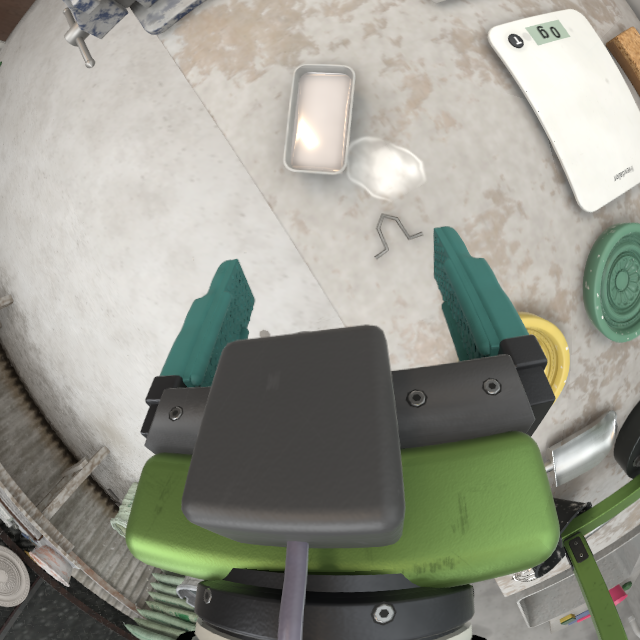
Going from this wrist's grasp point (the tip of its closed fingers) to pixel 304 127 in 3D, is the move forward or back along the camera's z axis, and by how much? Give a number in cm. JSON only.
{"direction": "forward", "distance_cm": 9.2}

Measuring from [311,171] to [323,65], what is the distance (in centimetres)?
10.1

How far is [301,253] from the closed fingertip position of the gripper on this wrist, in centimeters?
16.3

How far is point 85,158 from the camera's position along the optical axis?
114.4 cm

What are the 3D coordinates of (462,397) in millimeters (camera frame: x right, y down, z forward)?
(31, 17, 64)

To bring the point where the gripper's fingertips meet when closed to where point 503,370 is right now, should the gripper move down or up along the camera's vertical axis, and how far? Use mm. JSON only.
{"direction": "down", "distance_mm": 39}

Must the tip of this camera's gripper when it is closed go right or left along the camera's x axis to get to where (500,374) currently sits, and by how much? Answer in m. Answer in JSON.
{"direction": "right", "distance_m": 0.033}

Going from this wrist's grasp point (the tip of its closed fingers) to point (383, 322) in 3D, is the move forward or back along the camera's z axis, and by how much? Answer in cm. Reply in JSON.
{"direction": "forward", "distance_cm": 16.8}

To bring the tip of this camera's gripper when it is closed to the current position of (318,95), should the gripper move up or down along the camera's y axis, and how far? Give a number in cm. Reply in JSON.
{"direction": "up", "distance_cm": 17.2}

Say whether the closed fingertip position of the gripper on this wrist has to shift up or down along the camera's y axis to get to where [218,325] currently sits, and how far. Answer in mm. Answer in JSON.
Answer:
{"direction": "down", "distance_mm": 29}

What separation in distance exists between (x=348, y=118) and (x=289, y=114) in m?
0.05

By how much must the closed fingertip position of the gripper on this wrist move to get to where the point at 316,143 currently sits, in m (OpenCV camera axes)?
(-0.012, -0.127, 0.096)

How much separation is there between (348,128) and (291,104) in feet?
0.18

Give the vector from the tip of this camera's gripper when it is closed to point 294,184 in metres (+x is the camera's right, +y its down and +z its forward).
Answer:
(-0.033, -0.104, 0.135)

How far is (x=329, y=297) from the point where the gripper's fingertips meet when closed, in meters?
0.17

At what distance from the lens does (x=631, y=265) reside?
0.25 metres

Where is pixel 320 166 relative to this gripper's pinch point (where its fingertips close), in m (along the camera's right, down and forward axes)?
(-0.008, -0.107, 0.102)

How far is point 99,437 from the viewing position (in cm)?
171.8

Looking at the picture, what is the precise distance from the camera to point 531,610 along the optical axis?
0.74 meters

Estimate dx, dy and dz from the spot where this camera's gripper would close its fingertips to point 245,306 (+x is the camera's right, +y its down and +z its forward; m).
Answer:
(-0.046, 0.020, 0.001)
